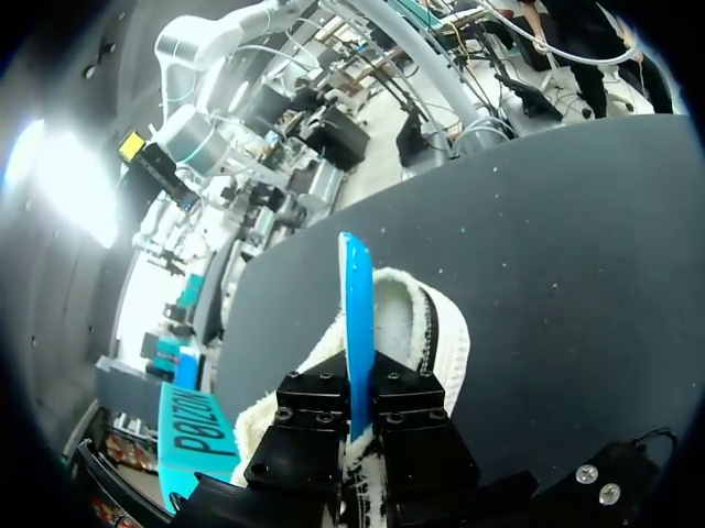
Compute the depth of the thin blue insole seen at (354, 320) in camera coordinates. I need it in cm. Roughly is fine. In camera coordinates, the thin blue insole seen at (354, 320) has a depth of 9 cm.
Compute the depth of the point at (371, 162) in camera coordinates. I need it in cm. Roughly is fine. In camera coordinates, the point at (371, 162) has a depth of 188 cm.
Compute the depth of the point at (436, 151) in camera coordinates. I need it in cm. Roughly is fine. In camera coordinates, the point at (436, 151) has a depth of 86 cm.
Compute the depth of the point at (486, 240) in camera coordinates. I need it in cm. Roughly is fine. In camera coordinates, the point at (486, 240) has a depth of 15 cm.
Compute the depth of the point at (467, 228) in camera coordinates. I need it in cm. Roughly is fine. In camera coordinates, the point at (467, 228) has a depth of 17 cm.
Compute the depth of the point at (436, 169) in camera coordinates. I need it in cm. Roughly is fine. In camera coordinates, the point at (436, 169) has a depth of 22 cm.
